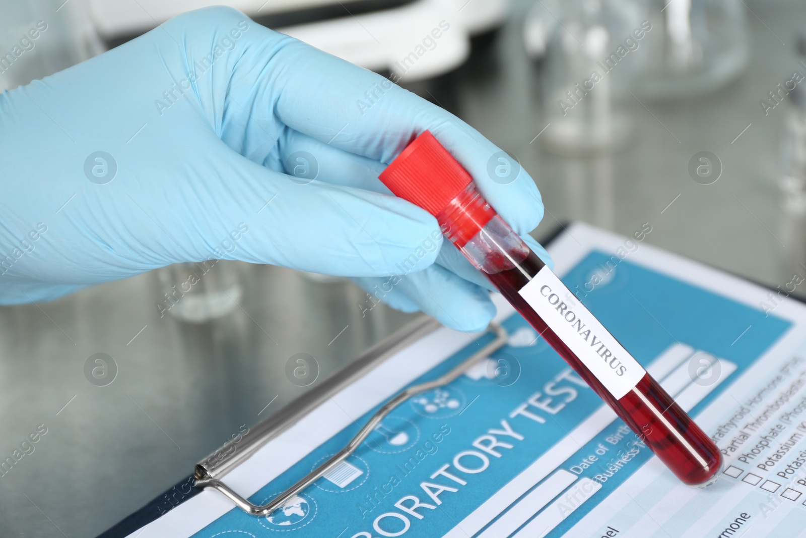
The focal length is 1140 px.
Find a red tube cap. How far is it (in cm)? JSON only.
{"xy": [425, 174], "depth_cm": 25.9}
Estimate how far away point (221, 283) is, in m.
0.35
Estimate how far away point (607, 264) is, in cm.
32.6
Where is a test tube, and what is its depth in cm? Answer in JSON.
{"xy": [551, 307], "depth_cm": 25.9}
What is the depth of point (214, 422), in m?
0.30
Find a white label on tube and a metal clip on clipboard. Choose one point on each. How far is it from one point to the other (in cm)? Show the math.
White label on tube: pixel (583, 333), depth ~ 25.8 cm
Metal clip on clipboard: pixel (354, 443), depth ~ 27.1 cm
Gap across the image ~ 5.9 cm
Depth gap = 27.1 - 25.8 = 1.3 cm
Distance = sqrt(gap across the image**2 + depth gap**2) = sqrt(5.9**2 + 1.3**2) = 6.0 cm
